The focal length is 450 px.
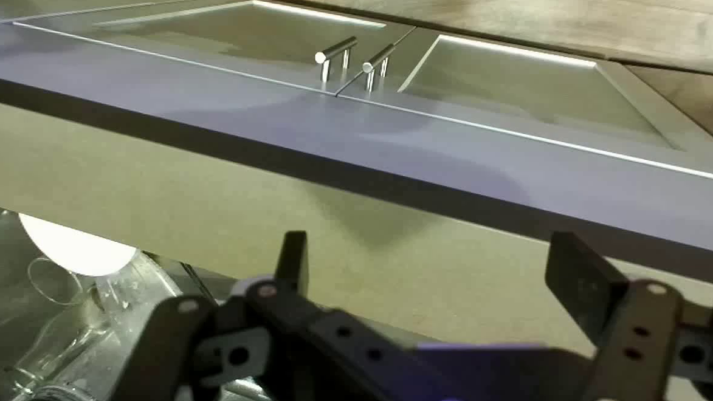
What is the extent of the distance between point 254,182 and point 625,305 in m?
0.219

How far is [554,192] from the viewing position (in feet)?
0.976

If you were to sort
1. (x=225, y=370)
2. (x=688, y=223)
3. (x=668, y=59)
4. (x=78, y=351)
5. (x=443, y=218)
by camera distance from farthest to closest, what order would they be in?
(x=668, y=59), (x=78, y=351), (x=688, y=223), (x=443, y=218), (x=225, y=370)

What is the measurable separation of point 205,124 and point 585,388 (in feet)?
0.998

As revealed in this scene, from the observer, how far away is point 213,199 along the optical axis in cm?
29.6

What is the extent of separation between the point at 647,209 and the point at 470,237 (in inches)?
5.04

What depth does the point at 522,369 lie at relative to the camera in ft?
0.296

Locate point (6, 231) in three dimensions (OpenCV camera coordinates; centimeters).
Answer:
(-43.7, 3.9, 54.8)

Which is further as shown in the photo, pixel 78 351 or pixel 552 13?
pixel 552 13

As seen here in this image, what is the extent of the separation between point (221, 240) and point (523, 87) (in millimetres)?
421

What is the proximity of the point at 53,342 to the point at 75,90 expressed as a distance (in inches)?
16.29

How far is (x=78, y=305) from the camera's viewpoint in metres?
0.647

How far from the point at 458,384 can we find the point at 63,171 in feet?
1.115

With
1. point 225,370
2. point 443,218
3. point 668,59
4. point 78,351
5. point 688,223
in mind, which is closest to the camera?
point 225,370

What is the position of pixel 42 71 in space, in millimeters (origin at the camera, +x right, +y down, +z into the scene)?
(-264, -108, 371)

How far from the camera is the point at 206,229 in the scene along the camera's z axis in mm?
310

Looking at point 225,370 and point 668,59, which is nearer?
point 225,370

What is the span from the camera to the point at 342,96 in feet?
1.428

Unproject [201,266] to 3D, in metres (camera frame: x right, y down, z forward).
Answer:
(-0.115, 0.049, 0.328)

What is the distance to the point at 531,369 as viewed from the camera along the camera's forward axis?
0.296 ft

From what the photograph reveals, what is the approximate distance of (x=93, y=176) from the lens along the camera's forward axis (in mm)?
315

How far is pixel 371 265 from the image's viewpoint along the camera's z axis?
28.5cm

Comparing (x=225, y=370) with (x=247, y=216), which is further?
(x=247, y=216)
